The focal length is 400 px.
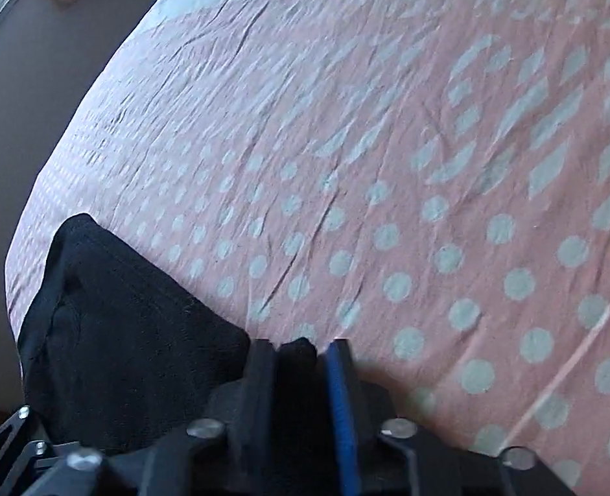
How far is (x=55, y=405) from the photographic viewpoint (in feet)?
0.635

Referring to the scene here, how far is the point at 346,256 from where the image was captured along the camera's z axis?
143mm

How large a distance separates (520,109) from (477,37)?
0.045 metres

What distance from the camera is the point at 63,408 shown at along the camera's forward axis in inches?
7.42

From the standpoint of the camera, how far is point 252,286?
6.43 inches

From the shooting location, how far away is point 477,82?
0.447ft

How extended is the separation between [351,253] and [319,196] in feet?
0.104

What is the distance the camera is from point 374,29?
18.2 centimetres

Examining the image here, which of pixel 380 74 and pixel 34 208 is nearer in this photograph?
pixel 380 74

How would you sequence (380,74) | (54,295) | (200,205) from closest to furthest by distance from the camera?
(380,74) < (200,205) < (54,295)

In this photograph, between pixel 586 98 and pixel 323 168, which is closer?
pixel 586 98

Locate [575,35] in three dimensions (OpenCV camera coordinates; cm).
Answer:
(10.8, -8.4, 11.5)

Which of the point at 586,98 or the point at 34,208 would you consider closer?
the point at 586,98

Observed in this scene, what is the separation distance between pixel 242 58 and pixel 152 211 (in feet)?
0.398

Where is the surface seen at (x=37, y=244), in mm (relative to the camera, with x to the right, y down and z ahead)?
(-303, -4, 379)

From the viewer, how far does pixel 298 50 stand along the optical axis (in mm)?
214

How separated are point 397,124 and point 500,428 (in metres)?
0.116

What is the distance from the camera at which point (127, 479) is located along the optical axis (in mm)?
62

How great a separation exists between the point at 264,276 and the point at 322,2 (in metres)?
0.181

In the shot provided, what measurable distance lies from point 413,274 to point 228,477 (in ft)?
0.279

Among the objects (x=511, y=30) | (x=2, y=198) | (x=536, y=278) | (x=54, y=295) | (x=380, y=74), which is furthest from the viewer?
(x=2, y=198)

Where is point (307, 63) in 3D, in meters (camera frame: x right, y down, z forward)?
(0.002, -0.101, 0.203)

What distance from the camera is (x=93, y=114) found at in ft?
1.395
